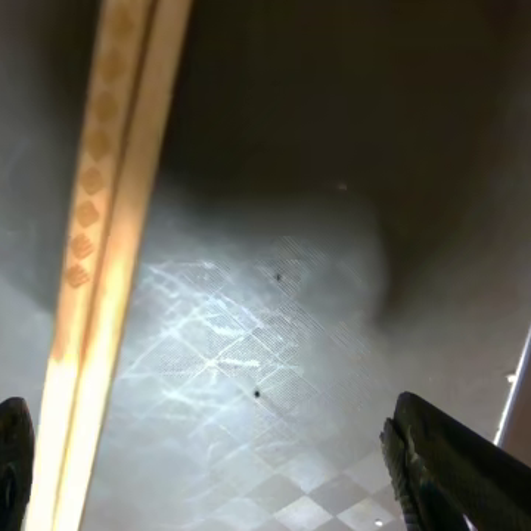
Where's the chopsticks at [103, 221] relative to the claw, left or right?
left
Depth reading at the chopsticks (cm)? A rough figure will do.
10
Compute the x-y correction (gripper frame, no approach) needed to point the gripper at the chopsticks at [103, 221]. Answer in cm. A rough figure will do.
2 to the left and 4 up
